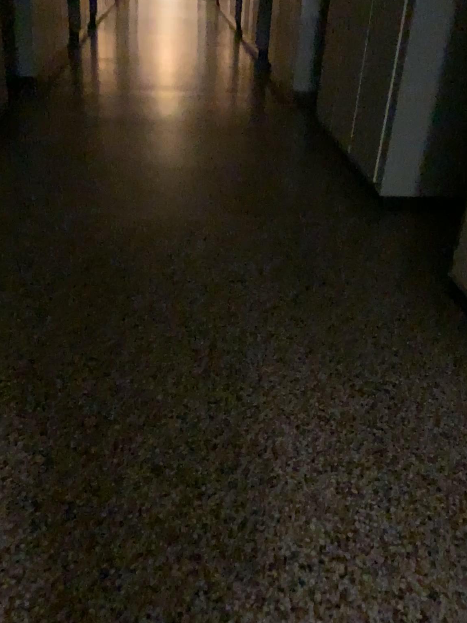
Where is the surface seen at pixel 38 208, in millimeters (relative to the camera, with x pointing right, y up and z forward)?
(-1110, 586, 3744)

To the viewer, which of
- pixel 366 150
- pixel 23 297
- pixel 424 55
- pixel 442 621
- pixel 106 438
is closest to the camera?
pixel 442 621

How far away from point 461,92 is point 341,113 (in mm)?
1206

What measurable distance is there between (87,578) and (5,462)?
51 centimetres

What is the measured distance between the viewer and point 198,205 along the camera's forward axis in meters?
3.96

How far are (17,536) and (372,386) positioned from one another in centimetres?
131

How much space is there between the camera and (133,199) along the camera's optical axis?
13.1 ft

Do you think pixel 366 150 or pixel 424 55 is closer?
pixel 424 55

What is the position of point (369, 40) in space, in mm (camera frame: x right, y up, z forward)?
(859, 1714, 4160)

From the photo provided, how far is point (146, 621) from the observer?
1.48 m

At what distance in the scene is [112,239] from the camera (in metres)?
3.42

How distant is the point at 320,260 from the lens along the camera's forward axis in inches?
132

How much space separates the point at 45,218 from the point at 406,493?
2.55 m

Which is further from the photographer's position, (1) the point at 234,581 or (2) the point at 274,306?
(2) the point at 274,306

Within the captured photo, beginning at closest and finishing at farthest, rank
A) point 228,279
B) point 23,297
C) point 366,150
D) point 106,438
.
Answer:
point 106,438 < point 23,297 < point 228,279 < point 366,150

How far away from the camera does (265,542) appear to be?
170 centimetres

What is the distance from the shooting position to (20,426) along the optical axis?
81.3 inches

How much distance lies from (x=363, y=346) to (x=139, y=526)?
4.12 ft

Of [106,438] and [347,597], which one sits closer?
[347,597]

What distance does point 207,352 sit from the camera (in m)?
2.51

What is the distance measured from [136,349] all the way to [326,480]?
936 millimetres

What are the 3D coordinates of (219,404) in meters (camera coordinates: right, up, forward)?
(-0.05, -0.32, 2.23)

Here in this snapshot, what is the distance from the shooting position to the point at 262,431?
2.12 m
